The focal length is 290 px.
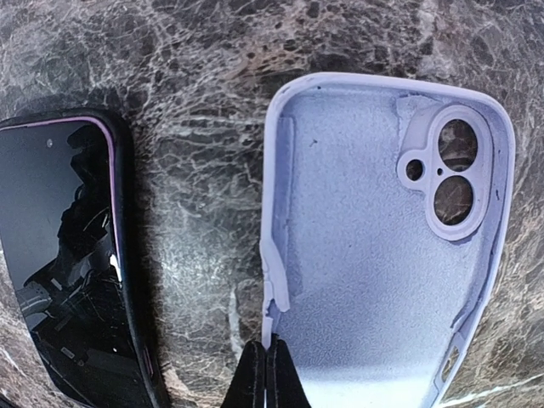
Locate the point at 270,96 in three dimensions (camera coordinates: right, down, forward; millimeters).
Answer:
(2, -31, 81)

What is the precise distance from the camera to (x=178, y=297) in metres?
0.100

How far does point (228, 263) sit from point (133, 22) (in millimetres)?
89

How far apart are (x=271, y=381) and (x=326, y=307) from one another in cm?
3.2

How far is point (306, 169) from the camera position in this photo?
0.269 feet

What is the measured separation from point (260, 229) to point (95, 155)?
0.057m

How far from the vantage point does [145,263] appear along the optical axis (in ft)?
0.324

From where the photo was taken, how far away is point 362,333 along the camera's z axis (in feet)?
0.306

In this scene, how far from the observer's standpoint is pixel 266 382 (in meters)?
0.072

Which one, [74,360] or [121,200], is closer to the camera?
[121,200]

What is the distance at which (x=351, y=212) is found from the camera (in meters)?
0.084

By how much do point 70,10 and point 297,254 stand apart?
127 mm

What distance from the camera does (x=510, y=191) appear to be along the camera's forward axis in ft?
0.244

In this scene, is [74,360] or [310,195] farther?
[74,360]

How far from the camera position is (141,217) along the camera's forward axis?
95mm

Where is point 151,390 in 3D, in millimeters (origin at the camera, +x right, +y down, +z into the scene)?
(-49, 81, 103)

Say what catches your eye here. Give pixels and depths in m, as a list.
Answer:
- pale lilac silicone phone case (374, 255): 0.086 m
- black glossy phone (68, 263): 0.089 m

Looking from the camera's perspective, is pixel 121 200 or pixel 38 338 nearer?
pixel 121 200
